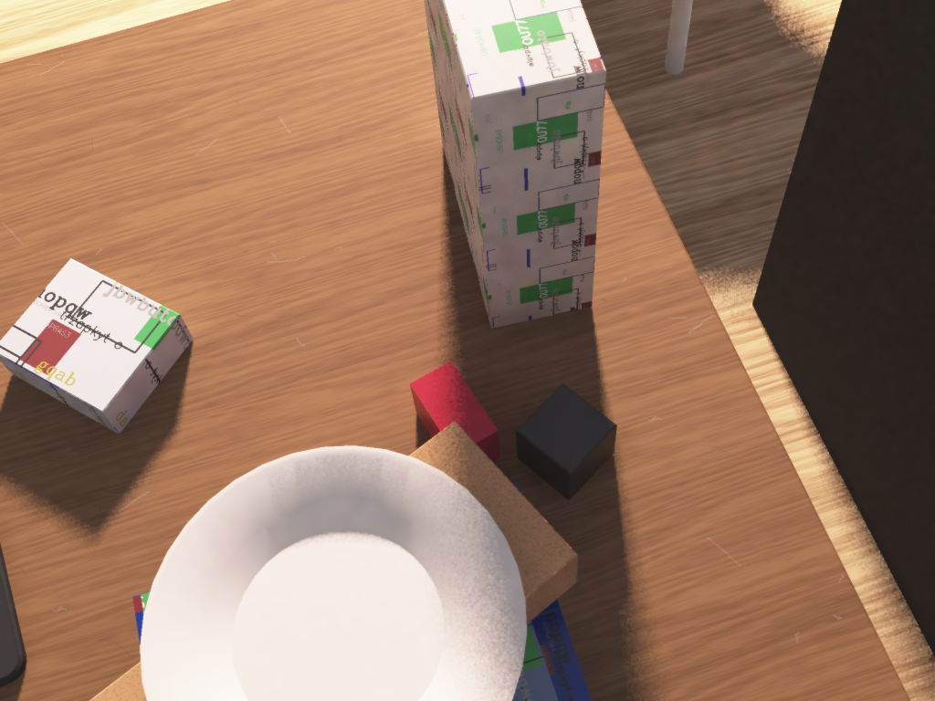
Input: How far back from the lens is the block at [565, 441]? In meters, please.
Output: 0.62
Input: What's the distance to the box at [522, 146] from the camera position? In meters, please.
Output: 0.56
Input: What depth would a depth sensor at the camera report for the spot at [198, 56]? In meters, please.
Output: 0.82
Input: Need the camera-distance difference: the spot at [817, 174] minus the spot at [583, 185]. In meters, please.
Output: 0.65
Input: Work out how far the spot at [98, 261] is from the camera's viewpoint. In meters, please.
Output: 0.74
Input: how far away is the spot at [538, 592] from the camera in this shot
In meters, please.
Output: 0.54
Input: Estimate the distance that separates the block at [565, 441] and the box at [522, 146]. In meters, please.
Output: 0.16
Input: Depth to the spot at [424, 286], please. In meters, please.
Output: 0.72
